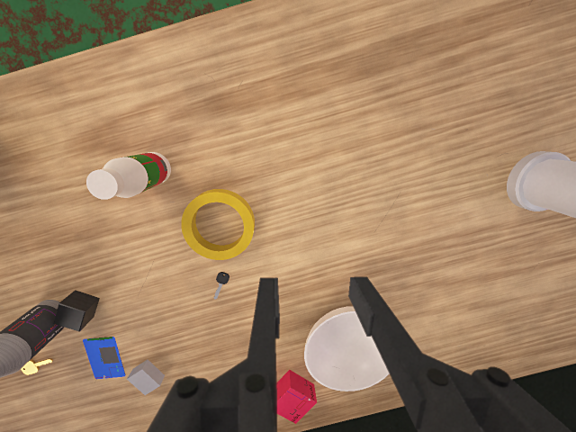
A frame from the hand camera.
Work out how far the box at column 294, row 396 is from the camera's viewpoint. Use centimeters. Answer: 49.6 cm
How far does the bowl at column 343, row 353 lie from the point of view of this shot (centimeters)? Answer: 51.7 cm
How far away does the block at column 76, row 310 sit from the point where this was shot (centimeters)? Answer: 43.1 cm
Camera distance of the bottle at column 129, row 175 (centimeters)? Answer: 30.9 cm
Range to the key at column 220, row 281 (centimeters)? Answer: 46.8 cm
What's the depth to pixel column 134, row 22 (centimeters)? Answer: 90.2 cm
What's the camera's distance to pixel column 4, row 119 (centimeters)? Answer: 38.7 cm
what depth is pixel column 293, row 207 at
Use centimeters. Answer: 44.1 cm
